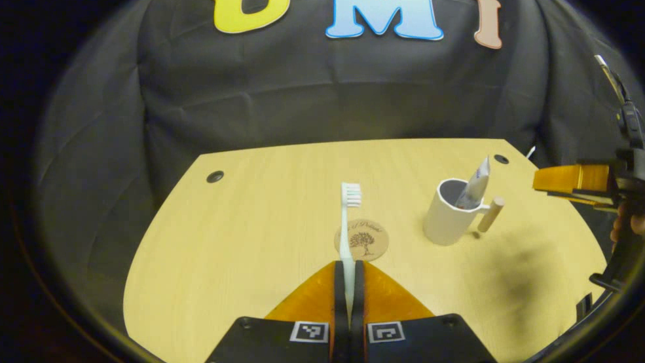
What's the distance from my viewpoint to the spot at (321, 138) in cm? ~74.9 cm
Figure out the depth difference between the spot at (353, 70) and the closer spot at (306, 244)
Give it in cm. ~22.3 cm
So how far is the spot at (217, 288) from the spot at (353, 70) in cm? ~74.1 cm
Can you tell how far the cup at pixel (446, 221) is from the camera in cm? ~27.9 cm
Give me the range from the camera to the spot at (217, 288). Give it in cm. ~29.0 cm
